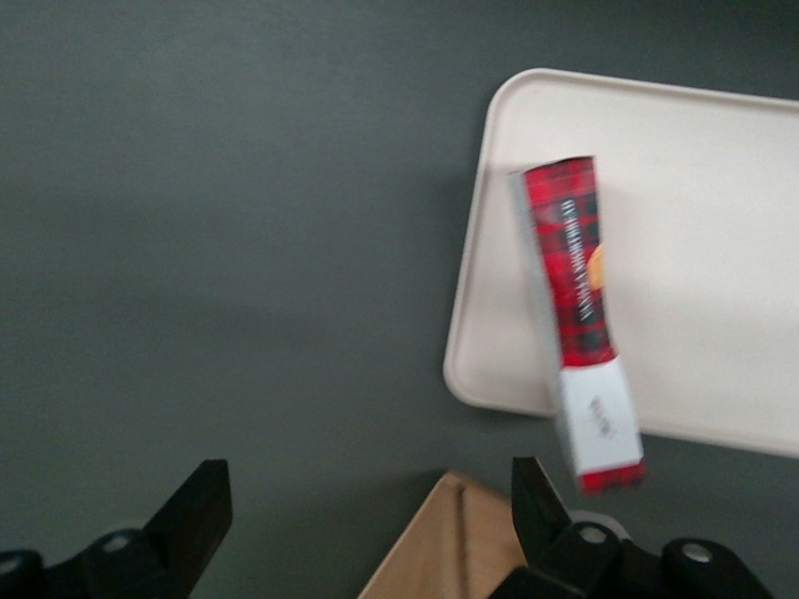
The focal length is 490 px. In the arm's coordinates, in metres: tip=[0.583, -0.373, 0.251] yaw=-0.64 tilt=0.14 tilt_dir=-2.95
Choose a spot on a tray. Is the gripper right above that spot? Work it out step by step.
Tray: pixel (697, 165)
Going straight down, the gripper lands at: (413, 293)
Gap right in the picture: about 0.205 m
Gap up in the picture: about 0.099 m
Picture right, in the arm's axes = (cos(yaw), sin(yaw)) = (cos(-0.64), sin(-0.64)) = (0.802, -0.597)
Picture up, in the arm's axes = (-sin(yaw), cos(yaw)) = (0.597, 0.802)
Move = gap right * picture right + gap up * picture up = 0.205 * (0.802, -0.597) + 0.099 * (0.597, 0.802) = (0.224, -0.043) m
Goal = tip + move = (0.583, -0.373) + (0.224, -0.043) = (0.807, -0.416) m
Distance to move = sqrt(0.224^2 + (-0.043)^2) = 0.228 m
Lined up (within 0.02 m)? 0.228 >= 0.02, so no
